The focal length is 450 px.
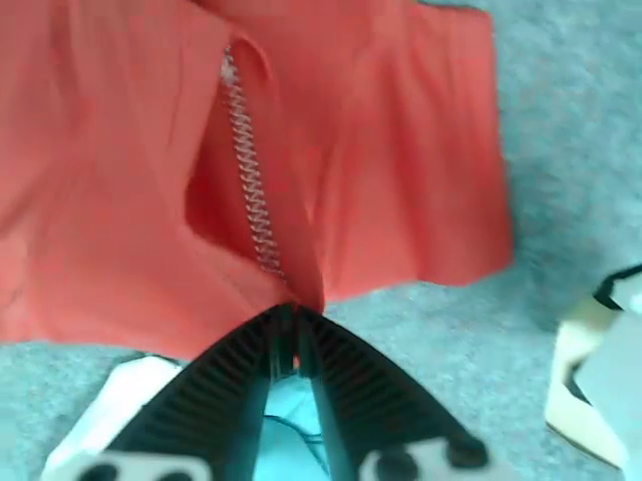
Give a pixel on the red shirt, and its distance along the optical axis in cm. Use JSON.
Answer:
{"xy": [131, 200], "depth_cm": 19.0}

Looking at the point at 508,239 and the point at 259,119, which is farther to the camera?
the point at 508,239

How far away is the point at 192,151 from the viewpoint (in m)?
0.181

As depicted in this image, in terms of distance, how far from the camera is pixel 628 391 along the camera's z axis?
0.166m

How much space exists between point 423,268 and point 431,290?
19 millimetres

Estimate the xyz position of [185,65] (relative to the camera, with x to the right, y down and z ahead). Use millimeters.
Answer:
(-51, -67, 173)

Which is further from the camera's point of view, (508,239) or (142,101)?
(508,239)

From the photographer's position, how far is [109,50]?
17.4 centimetres

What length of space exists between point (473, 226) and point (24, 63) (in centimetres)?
19.1

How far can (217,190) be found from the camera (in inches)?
7.33

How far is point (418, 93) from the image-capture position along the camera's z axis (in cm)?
17.2

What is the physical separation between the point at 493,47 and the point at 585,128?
5.2cm

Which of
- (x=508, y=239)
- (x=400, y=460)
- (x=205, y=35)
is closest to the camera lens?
(x=400, y=460)

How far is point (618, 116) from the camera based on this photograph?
18.3 cm

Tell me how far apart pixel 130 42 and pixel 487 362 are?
0.216 meters

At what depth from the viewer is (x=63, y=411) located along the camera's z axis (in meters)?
0.260

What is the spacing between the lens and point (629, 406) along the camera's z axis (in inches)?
6.40

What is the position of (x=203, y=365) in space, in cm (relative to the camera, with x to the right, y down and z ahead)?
(-2.6, 2.8, 10.3)
